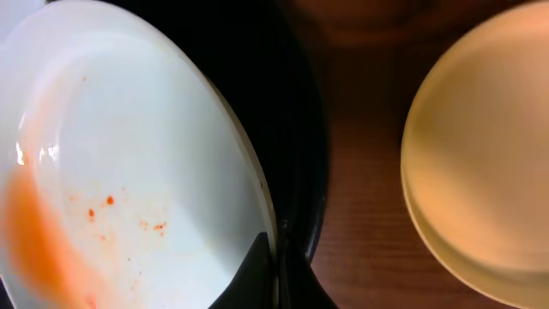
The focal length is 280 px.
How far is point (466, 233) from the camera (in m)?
0.18
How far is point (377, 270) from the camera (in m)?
0.19
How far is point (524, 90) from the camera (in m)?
0.17
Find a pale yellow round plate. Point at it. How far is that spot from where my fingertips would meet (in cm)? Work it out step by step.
Where the fingertips would meet: at (271, 255), depth ≈ 9.5 cm
Pale yellow round plate: at (480, 172), depth ≈ 17.7 cm
Ahead = object depth - fingertip depth = 17.7 - 9.5 = 8.2 cm
Right of the fingertips ≈ 13.4 cm
Down from the fingertips ≈ -2.3 cm
Straight-line distance = sqrt(ahead^2 + right^2 + down^2) = sqrt(8.2^2 + 13.4^2 + (-2.3)^2) = 15.9 cm
